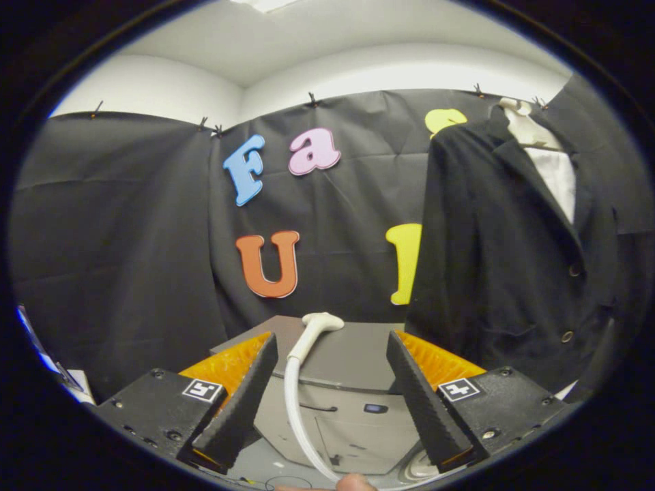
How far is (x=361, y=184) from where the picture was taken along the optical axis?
0.737m

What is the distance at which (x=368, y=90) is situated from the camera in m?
0.713

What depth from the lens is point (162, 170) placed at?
62.6 cm

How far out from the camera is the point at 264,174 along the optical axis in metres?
0.832

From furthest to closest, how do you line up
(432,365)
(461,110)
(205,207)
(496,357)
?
1. (205,207)
2. (461,110)
3. (496,357)
4. (432,365)

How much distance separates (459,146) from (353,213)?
1.648 feet

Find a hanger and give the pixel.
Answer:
[524, 123]

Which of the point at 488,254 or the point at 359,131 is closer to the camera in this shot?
the point at 488,254

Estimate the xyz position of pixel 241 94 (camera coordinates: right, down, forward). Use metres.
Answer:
(-0.658, -1.291, 1.145)

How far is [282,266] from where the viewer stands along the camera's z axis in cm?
82.8

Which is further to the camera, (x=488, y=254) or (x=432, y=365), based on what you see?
(x=488, y=254)

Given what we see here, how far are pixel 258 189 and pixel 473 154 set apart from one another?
774 mm

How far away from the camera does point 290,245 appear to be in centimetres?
81.5

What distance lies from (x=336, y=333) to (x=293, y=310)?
0.357 meters

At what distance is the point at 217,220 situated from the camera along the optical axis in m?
0.861

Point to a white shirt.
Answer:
[554, 170]

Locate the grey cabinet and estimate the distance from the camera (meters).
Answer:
[343,354], 0.396 meters

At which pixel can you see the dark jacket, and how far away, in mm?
(507,259), 209 mm

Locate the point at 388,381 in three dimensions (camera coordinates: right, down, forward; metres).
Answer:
(0.097, 0.254, 0.281)

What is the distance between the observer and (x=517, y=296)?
0.188 metres

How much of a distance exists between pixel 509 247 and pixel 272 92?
158.8 cm

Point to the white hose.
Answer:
[294, 402]
